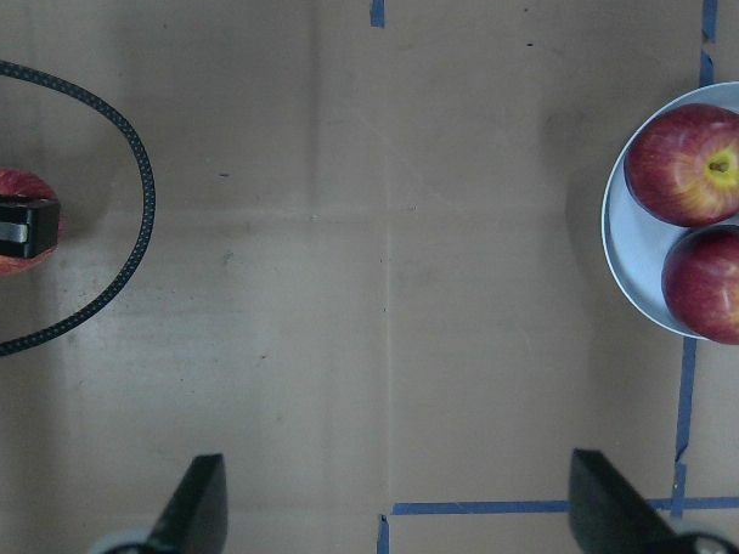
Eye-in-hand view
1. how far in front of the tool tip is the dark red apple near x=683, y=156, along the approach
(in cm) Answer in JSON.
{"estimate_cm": 19.4}
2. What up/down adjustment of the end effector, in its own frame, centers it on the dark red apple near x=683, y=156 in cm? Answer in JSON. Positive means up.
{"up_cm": 10.4}
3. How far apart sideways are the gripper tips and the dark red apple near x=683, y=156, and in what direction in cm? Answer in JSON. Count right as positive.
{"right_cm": 18.7}
